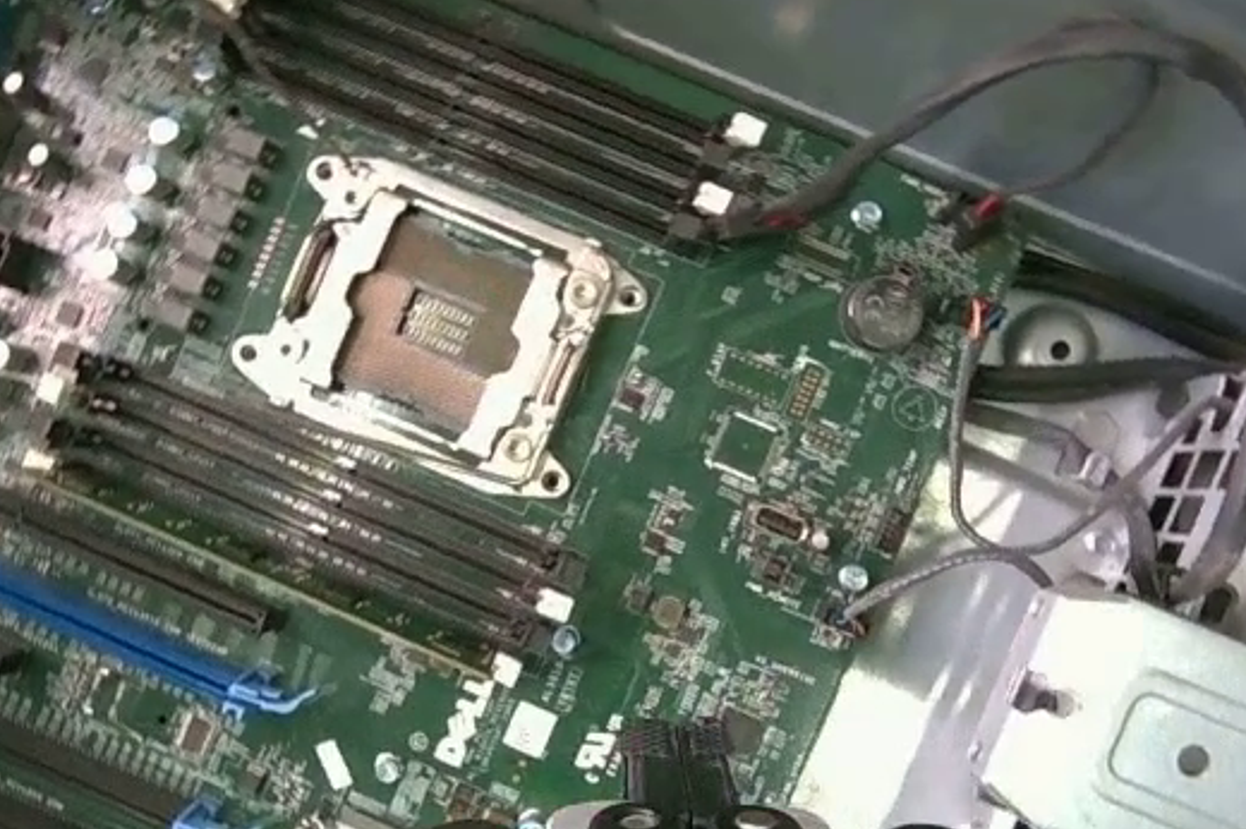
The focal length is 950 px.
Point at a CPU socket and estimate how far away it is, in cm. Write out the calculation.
Pixel: (439, 317)
Endpoints: (296, 266), (573, 380)
Size in pixels = sqrt((573 - 296)^2 + (380 - 266)^2) = 300 px
Real size ≈ 8.4 cm
Distance = focal length * real size / size in pixels = 950 * 8.4 / 300 = 26.6 cm
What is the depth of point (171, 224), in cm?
26.9
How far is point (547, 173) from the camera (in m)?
0.263
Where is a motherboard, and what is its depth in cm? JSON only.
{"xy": [343, 446], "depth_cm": 26.7}
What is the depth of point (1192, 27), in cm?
16.5
